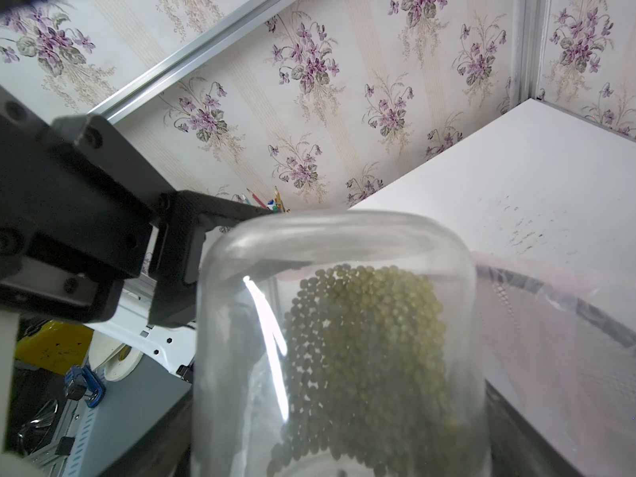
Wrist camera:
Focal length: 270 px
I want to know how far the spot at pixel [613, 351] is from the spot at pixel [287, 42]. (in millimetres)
547 millimetres
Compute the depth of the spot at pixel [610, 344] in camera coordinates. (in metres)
0.105 metres
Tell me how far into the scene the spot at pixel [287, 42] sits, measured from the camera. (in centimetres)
47.1 centimetres
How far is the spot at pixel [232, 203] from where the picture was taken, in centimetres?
15.2 centimetres
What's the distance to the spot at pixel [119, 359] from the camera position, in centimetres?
71.4 centimetres
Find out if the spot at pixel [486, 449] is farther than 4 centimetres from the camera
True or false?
true
